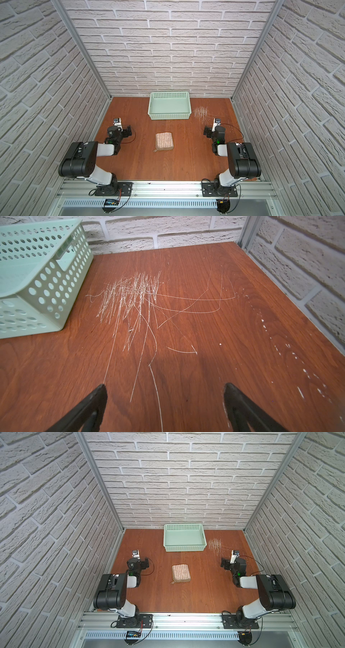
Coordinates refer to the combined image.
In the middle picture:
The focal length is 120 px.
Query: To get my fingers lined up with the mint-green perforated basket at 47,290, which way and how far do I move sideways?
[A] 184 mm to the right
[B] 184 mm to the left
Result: B
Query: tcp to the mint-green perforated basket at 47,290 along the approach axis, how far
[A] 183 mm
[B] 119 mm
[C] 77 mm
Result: B
